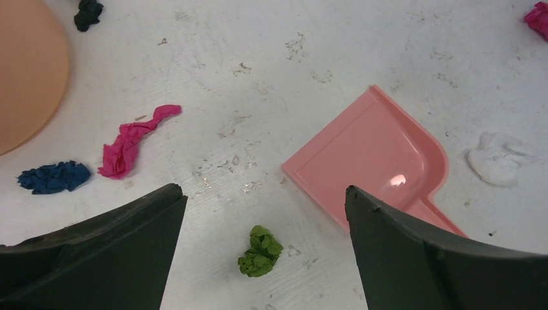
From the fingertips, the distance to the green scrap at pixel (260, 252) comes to one hundred forty-five millimetres.
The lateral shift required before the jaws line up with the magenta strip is one hundred thirty-six millimetres to the left.
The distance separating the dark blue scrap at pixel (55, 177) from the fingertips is two hundred forty millimetres.
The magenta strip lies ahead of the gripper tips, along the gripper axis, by one hundred six millimetres.
